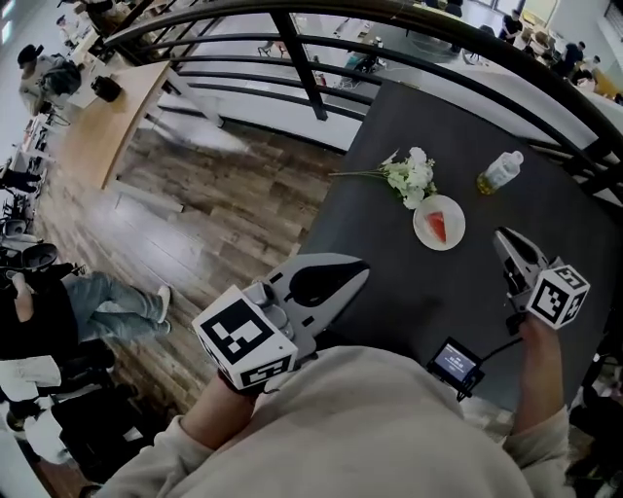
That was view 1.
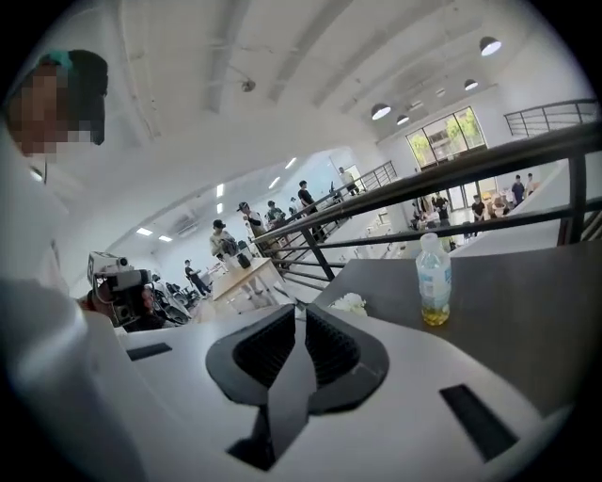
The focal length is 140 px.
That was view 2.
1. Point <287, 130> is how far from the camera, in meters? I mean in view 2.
Approximately 2.91 metres.
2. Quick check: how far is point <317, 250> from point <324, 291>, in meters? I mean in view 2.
Approximately 0.56 metres.
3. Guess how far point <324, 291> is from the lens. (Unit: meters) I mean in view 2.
Approximately 0.59 metres.
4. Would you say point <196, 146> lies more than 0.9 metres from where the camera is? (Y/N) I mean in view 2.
Y.
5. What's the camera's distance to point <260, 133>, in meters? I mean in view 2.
Approximately 2.54 metres.
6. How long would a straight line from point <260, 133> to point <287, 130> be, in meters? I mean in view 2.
Approximately 0.74 metres.
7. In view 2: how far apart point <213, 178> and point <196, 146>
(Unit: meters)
Approximately 0.70 metres.
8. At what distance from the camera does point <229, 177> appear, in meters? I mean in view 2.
Approximately 2.21 metres.
